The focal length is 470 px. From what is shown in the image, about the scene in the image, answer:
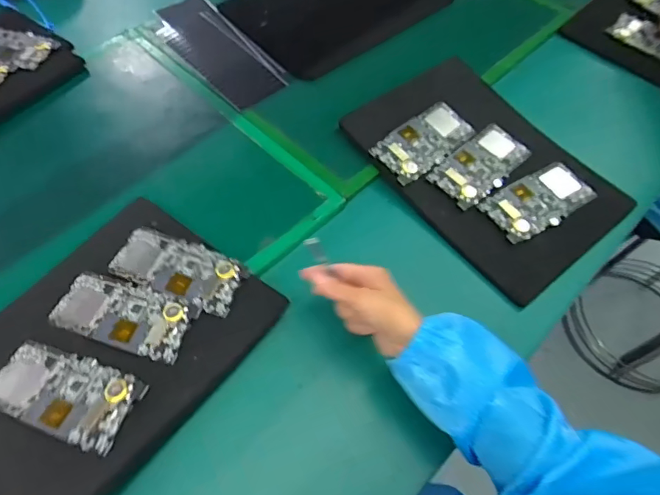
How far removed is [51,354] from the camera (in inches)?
18.13

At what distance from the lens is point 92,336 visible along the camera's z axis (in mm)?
477

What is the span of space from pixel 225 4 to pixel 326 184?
44.8 cm

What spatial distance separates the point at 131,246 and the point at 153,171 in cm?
15.2

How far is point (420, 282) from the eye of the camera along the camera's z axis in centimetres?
67.4

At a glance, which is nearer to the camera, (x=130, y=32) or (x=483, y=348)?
(x=483, y=348)

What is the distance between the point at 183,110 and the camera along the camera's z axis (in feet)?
2.284

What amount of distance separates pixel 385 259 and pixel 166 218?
12.30 inches

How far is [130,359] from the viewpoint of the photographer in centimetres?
46.0

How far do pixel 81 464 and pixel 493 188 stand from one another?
572 mm

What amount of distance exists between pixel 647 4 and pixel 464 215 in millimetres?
662

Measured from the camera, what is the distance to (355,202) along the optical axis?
0.682 metres

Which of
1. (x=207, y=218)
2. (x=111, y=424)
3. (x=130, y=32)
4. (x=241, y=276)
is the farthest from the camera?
(x=130, y=32)

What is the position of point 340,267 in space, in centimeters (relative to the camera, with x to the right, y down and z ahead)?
(1.1, 2.1, 51.0)

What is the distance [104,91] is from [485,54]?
0.600 metres

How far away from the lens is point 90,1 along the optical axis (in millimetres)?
1666

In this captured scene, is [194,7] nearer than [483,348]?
No

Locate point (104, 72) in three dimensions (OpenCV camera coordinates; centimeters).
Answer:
(-35.8, -27.8, 72.2)

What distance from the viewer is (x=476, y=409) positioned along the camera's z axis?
0.427 m

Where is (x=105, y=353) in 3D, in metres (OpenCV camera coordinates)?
(-0.229, 0.109, 0.462)

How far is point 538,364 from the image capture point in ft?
4.682

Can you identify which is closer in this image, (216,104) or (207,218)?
(207,218)

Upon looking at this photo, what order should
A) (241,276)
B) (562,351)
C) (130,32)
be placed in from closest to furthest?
(241,276) → (130,32) → (562,351)
